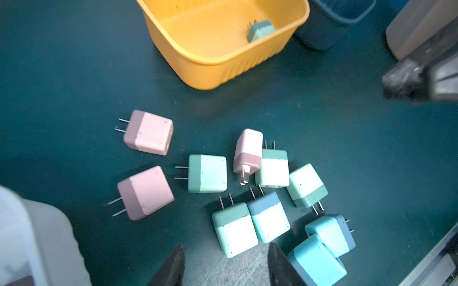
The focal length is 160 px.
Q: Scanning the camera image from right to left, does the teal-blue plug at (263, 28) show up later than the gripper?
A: no
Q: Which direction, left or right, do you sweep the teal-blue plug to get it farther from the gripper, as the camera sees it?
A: right
